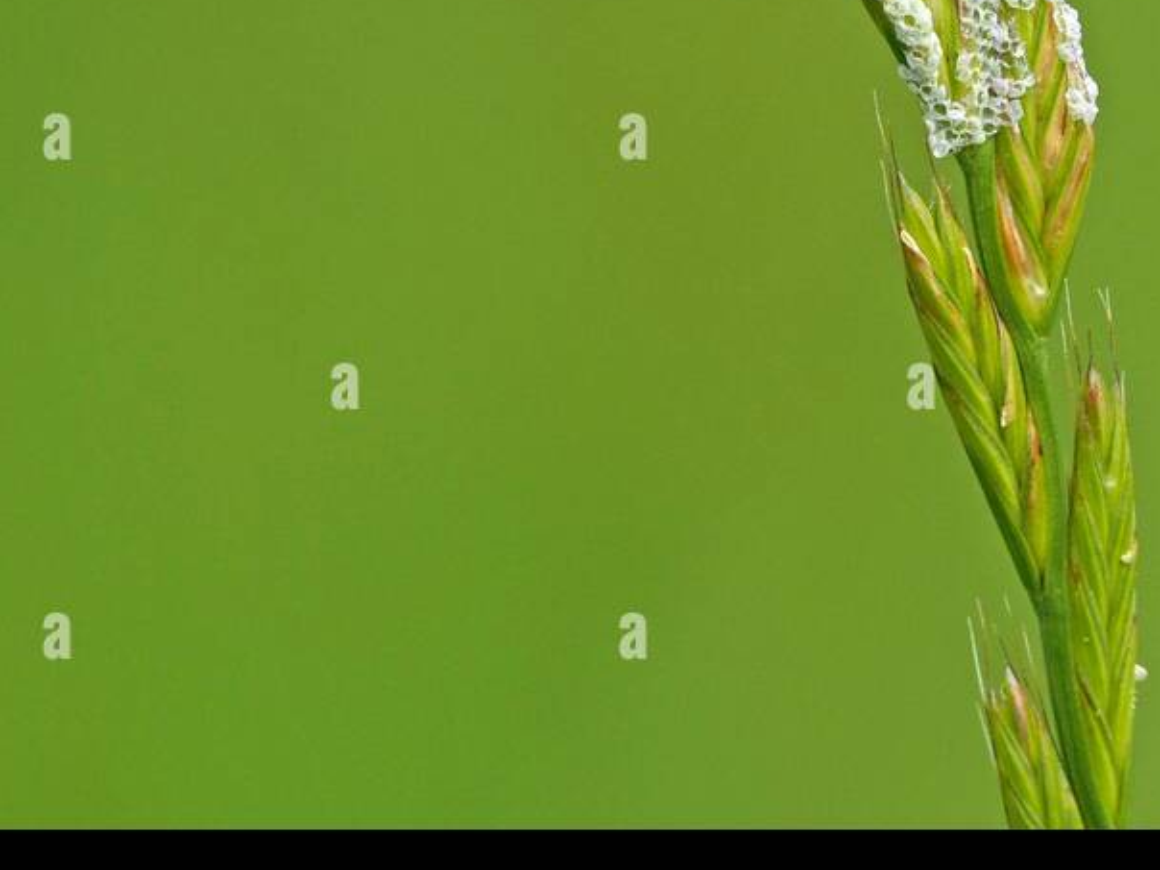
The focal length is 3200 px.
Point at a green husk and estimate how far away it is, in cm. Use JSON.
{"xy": [974, 371], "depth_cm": 12.8}
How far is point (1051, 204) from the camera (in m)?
0.128
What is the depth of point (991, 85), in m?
0.127
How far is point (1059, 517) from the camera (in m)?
0.128
